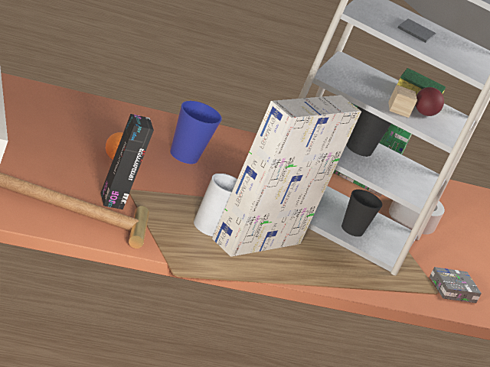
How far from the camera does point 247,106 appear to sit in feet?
18.449

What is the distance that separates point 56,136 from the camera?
299.0 centimetres

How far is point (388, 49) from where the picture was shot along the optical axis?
6645 mm

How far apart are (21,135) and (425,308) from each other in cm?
85.2

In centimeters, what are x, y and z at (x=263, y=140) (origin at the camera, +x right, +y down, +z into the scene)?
(3.4, -7.8, 274.8)

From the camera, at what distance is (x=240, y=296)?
449.4cm

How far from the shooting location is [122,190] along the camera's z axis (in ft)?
9.253

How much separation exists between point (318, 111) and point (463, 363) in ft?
6.763

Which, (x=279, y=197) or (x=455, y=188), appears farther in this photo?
(x=455, y=188)

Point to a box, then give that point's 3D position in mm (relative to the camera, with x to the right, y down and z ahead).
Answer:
[285,173], at (75, -18, 2791)

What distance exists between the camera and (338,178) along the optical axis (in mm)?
3287

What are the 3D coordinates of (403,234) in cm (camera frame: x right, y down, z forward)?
(32.7, 10.5, 314.3)

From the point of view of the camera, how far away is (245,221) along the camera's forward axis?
2.800 meters

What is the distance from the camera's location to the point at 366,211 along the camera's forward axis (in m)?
3.020

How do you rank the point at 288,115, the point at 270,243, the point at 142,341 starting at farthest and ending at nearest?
1. the point at 142,341
2. the point at 270,243
3. the point at 288,115

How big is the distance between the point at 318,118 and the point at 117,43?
118.57 inches

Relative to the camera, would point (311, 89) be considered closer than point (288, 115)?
No

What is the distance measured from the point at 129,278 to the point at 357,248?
4.770 ft
